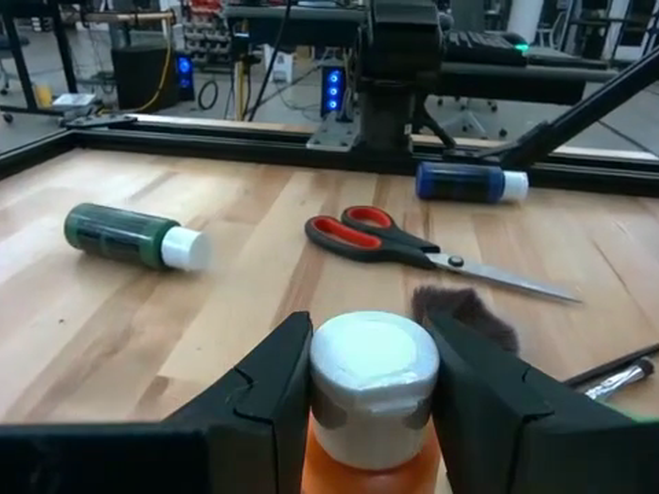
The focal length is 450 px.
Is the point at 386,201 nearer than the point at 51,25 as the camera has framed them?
Yes

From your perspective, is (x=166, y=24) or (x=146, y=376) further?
(x=166, y=24)

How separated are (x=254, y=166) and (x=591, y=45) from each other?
506.9 centimetres

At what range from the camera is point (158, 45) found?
4.293 metres

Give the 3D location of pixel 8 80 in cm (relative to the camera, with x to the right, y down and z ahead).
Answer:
(-315.8, -164.3, 432.8)

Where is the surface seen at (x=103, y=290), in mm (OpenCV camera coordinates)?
(-140, 27, 273)

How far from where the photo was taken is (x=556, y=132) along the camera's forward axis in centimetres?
43.8

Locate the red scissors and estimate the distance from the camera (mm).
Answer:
[413, 244], 321 mm

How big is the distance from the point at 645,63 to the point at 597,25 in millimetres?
4874

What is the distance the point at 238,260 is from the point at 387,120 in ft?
0.787

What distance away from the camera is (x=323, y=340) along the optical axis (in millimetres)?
91

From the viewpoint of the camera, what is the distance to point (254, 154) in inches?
19.59

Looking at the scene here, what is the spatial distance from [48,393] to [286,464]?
18.2 cm

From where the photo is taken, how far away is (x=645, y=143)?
124.83 inches

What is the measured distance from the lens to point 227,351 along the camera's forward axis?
0.229 meters

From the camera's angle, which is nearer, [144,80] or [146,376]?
[146,376]

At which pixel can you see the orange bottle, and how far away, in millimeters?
(372, 369), 83 millimeters

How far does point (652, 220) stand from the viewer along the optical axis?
39.9cm

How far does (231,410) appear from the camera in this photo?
0.060m
